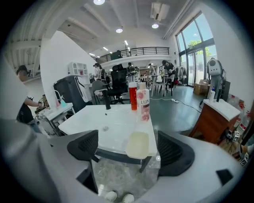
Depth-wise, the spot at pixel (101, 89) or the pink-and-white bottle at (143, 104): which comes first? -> the pink-and-white bottle at (143, 104)
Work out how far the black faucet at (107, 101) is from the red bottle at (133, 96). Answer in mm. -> roughly 234 millimetres
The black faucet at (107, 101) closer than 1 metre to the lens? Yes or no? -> yes
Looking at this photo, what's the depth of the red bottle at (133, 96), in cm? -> roughly 41.5 centimetres
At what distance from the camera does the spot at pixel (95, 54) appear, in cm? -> roughly 501.6 centimetres
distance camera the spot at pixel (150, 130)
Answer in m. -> roughly 0.265 metres
